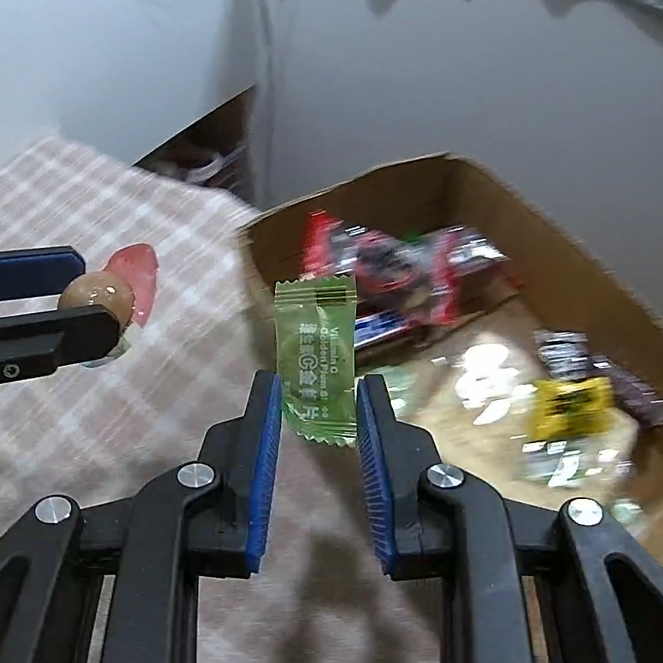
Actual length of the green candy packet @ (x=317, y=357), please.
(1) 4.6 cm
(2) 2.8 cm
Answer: 1
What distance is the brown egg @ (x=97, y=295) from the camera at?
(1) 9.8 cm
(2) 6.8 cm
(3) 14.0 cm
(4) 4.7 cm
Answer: 3
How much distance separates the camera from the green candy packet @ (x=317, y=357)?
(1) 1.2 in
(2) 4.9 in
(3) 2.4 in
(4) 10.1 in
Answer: 2
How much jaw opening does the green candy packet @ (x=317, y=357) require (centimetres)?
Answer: 2.1 cm
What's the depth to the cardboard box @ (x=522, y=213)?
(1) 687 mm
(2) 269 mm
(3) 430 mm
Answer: 2
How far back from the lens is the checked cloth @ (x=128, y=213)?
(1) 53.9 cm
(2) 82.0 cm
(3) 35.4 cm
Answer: 3
